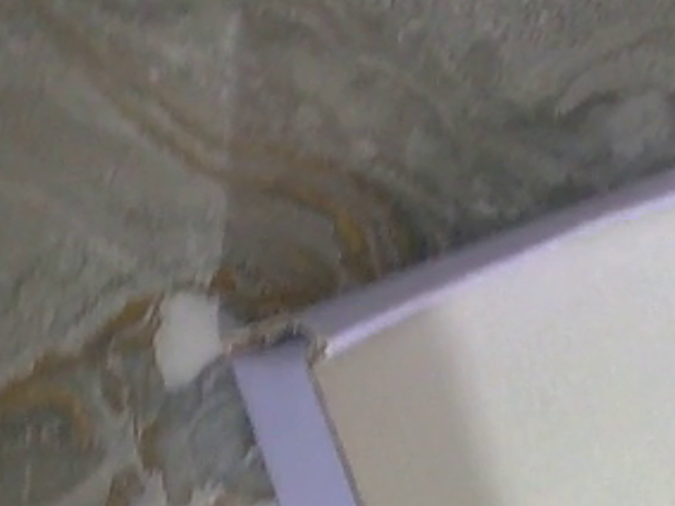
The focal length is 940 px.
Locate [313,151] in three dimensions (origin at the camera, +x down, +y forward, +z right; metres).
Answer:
(-0.022, 0.206, -0.005)

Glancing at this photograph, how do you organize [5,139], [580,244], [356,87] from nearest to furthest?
[5,139], [356,87], [580,244]

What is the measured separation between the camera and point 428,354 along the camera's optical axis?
0.21 meters

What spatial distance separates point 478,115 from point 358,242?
0.05 metres

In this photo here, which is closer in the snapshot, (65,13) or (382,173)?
(65,13)

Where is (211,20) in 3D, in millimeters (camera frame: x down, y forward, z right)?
(-48, 199, -27)

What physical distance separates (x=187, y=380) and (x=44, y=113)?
0.194 ft

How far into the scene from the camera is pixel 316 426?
164 mm

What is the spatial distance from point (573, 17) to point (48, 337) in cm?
15.4

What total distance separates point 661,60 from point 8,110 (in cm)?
17.1

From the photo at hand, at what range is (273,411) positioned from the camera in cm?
17.8

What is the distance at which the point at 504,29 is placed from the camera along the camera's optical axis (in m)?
0.23

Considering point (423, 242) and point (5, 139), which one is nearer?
point (5, 139)

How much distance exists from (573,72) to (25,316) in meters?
0.15

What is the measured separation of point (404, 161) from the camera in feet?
0.71

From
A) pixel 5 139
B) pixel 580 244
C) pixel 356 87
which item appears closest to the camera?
pixel 5 139

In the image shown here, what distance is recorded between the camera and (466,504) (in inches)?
8.38

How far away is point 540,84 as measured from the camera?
9.33 inches

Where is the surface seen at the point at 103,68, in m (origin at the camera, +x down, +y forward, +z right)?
(-0.036, 0.187, -0.046)

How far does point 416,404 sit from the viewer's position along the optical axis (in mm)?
210

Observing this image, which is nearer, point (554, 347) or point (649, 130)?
point (554, 347)

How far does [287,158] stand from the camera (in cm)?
20.3

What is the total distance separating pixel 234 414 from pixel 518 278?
79 mm
